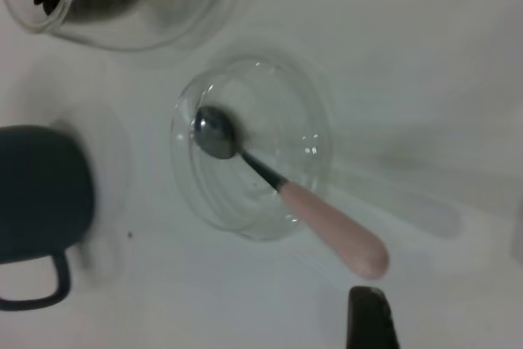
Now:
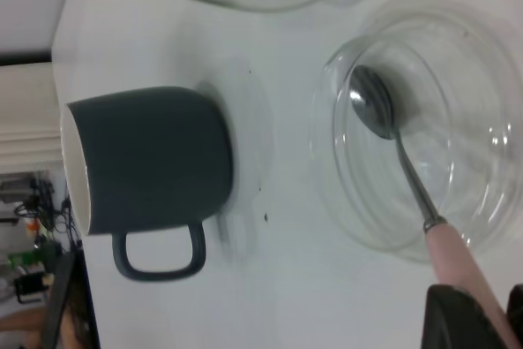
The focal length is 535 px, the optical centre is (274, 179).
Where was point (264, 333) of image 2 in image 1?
[133, 345]
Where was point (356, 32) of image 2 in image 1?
[202, 71]
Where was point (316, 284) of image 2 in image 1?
[181, 285]
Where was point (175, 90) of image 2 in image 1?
[32, 127]
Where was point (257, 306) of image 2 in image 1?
[125, 321]
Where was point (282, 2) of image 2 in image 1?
[136, 48]
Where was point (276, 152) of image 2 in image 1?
[138, 175]
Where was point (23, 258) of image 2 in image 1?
out of view
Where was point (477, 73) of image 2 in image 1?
[291, 99]
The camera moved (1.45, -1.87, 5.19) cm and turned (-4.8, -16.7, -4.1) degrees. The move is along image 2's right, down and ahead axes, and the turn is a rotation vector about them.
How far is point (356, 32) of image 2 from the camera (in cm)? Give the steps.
Same point in image 1: (202, 71)
Lens distortion: small
Corrected for the turn = (202, 71) rotated by (4.8, 16.7, 4.1) degrees = (369, 23)
Disparity in x = 369 - 356 = 13 px
Pixels from centre = 369 - 274 = 95 px
Depth = (focal length · move right - pixels from centre · move ahead) / disparity = (535 · 1.45 - 95 · 5.19) / 13 = (775.75 - 493.05) / 13 = 282.7 / 13 = 21.7 cm
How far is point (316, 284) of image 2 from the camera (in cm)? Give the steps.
Same point in image 1: (181, 285)
Lens distortion: small
Corrected for the turn = (181, 285) rotated by (4.8, 16.7, 4.1) degrees = (333, 237)
Disparity in y = 237 - 284 = -47 px
Pixels from centre = 237 - 179 = 58 px
Depth = (focal length · move down - pixels from centre · move ahead) / disparity = (535 · (-1.87) - 58 · 5.19) / (-47) = (-1000.45 - 301.02) / (-47) = -1301.47 / (-47) = 27.7 cm
